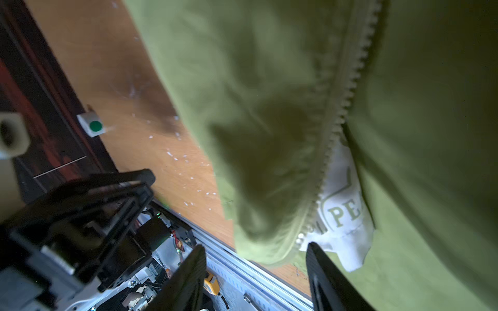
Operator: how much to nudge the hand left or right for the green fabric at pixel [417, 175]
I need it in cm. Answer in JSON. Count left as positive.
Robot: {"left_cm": -9.3}
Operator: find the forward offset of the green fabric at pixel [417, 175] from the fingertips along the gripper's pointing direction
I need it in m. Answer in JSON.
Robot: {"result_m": 0.019}
